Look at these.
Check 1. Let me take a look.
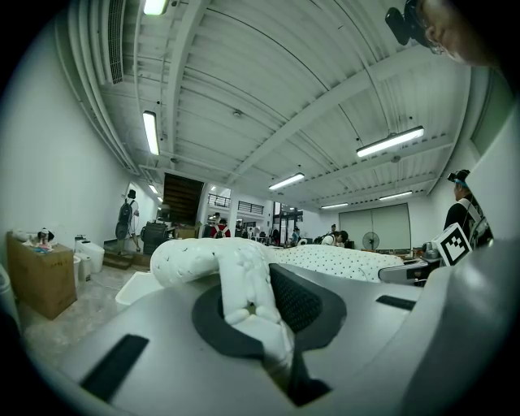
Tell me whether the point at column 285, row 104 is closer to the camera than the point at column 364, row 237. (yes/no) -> yes
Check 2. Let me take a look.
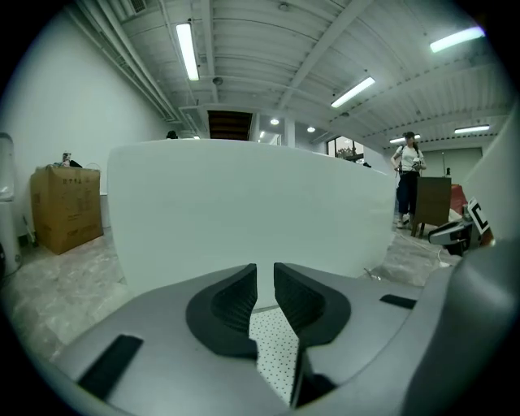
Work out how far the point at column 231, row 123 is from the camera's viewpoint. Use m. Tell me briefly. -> Maybe 3.32 m.
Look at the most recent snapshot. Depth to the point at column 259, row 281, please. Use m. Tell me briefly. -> Approximately 0.38 m.
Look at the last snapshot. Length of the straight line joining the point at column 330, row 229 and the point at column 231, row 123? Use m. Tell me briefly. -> ~4.11 m
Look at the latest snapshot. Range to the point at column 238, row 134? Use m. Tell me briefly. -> Roughly 3.67 m from the viewpoint.
